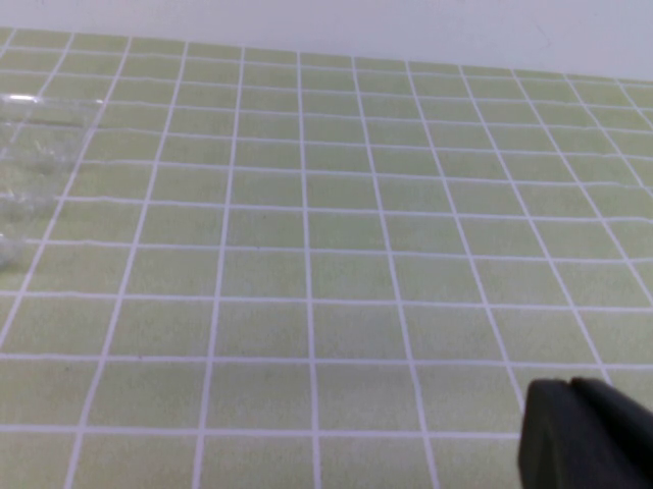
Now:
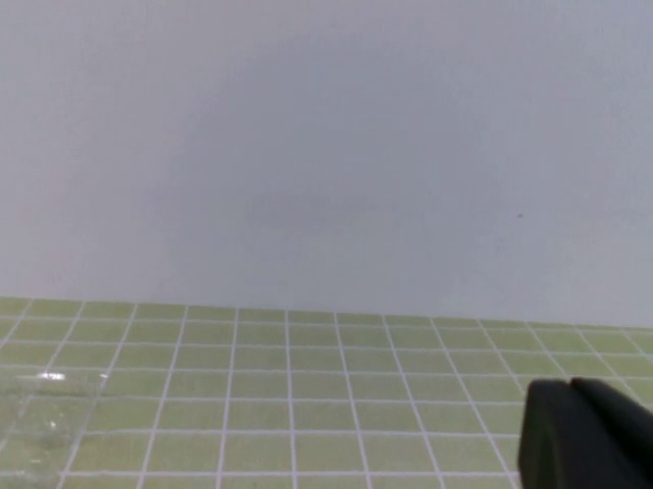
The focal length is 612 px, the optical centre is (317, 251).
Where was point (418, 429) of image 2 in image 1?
[437, 175]
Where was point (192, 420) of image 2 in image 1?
[196, 155]
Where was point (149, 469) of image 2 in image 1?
[153, 198]
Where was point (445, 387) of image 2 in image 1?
[469, 136]
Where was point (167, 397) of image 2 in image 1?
[169, 133]
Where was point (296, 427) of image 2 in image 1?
[308, 168]
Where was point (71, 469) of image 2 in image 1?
[70, 194]
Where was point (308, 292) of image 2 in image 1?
[324, 32]
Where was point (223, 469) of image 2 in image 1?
[232, 202]
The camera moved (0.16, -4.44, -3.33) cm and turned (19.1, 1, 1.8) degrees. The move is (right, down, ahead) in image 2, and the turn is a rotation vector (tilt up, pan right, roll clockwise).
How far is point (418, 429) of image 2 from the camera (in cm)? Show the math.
Same point in image 1: (437, 175)
Lens distortion: small
With the camera's turn undone = (437, 175) rotated by (-19.1, -1, -1.8) degrees = (428, 378)
Shift in y = 378 − 429 = -51 px
Pixels from centre = 378 − 251 = 127 px
Depth = (focal length × move down − pixels from centre × move ahead) / shift = (612 × (-4.44) − 127 × (-3.33)) / (-51) = (-2717.28 − (-422.91)) / (-51) = -2294.37 / (-51) = 45.0 cm
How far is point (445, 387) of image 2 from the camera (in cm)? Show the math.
Same point in image 1: (469, 136)
Lens distortion: small
With the camera's turn undone = (469, 136) rotated by (-19.1, -1, -1.8) degrees = (456, 338)
Shift in y = 338 − 387 = -49 px
Pixels from centre = 338 − 251 = 87 px
Depth = (focal length × move down − pixels from centre × move ahead) / shift = (612 × (-4.44) − 87 × (-3.33)) / (-49) = (-2717.28 − (-289.71)) / (-49) = -2427.57 / (-49) = 49.5 cm
